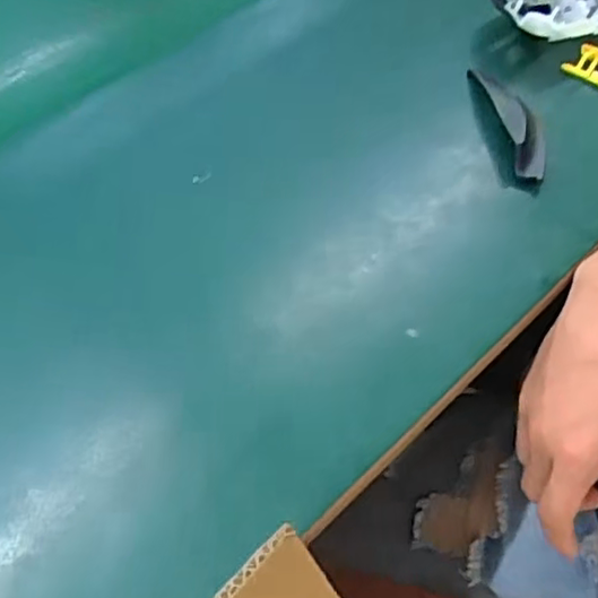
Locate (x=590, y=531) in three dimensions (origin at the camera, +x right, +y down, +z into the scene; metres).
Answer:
(0.190, 0.151, 0.456)

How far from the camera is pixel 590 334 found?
0.37 metres

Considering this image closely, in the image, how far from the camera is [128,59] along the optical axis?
2.310 ft

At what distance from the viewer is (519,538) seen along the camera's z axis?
47.5cm

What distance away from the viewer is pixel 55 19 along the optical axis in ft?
2.47

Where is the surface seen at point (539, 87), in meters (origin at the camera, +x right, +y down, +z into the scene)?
(0.166, -0.145, 0.481)

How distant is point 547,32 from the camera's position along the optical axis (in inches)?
18.92

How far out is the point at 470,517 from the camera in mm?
497

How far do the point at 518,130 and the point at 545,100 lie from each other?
53 mm

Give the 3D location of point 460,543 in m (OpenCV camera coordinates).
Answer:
(0.113, 0.170, 0.495)

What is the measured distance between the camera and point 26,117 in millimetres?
742

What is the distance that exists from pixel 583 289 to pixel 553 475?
102mm

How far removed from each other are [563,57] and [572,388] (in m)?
0.26

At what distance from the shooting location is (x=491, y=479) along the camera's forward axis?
0.50 meters

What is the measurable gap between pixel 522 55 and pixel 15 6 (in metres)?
0.52

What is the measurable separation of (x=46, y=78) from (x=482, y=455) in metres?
0.54

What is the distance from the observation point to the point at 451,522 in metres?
0.50
